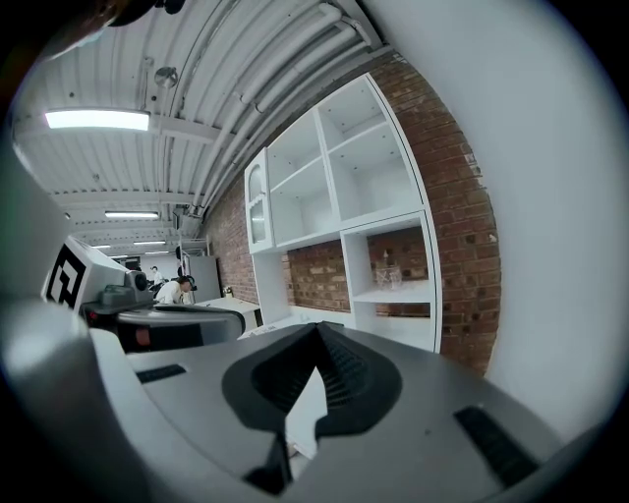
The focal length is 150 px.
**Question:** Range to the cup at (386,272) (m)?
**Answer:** 0.49

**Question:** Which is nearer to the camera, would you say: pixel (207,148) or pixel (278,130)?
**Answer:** pixel (278,130)

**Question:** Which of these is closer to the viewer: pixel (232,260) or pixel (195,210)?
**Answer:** pixel (232,260)

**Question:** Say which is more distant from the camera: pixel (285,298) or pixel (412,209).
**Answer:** pixel (285,298)

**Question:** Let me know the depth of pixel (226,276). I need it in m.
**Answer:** 2.30

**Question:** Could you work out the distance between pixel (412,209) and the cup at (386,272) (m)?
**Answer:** 0.23

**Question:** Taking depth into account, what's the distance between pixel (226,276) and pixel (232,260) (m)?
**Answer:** 0.47

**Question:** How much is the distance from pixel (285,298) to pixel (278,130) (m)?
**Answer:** 1.64

